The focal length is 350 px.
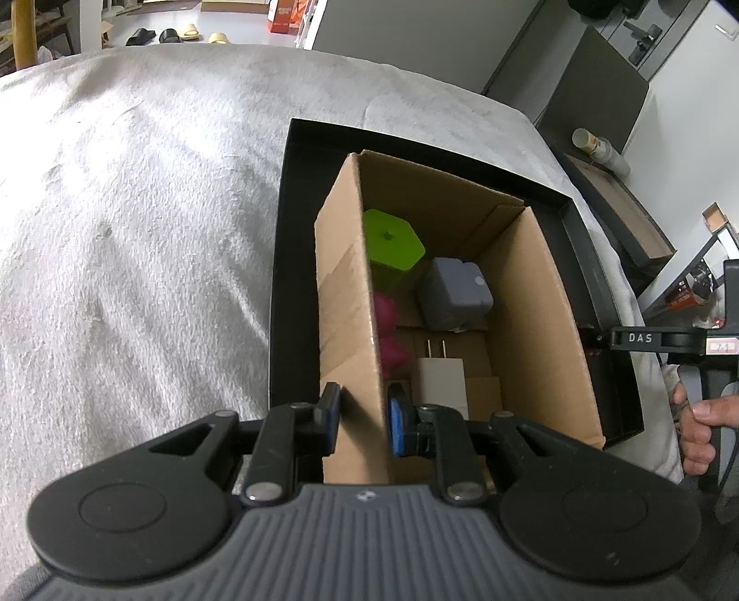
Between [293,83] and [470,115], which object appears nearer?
[293,83]

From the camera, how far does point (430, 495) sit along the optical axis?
0.056 m

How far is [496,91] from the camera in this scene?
4.627 ft

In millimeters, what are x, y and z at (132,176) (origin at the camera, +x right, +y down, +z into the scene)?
(-225, -128, 260)

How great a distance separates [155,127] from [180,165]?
0.103 meters

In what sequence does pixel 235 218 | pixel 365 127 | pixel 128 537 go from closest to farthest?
pixel 128 537, pixel 235 218, pixel 365 127

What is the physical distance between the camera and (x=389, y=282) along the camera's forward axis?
23.1 cm

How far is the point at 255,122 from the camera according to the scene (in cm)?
35.1

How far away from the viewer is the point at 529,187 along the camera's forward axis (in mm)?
414

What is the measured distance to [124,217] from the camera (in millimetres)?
234

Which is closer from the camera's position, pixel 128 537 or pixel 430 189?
pixel 128 537

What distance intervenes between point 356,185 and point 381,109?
362 mm

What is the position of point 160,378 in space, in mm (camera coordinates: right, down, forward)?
(-134, 46, 194)

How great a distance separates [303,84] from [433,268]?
0.393m

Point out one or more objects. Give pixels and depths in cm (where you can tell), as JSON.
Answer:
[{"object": "green block", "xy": [393, 244], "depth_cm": 22.9}, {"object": "pink toy", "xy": [388, 333]}, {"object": "white plug charger", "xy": [440, 378], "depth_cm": 22.1}, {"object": "black tray", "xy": [600, 287], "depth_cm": 38.2}, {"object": "grey cube", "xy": [455, 293], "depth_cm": 23.2}, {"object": "white blanket", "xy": [138, 230], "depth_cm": 23.2}]

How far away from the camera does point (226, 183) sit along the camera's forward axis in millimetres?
283

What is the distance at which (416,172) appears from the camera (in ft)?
0.719

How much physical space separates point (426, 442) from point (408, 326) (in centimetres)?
15.5
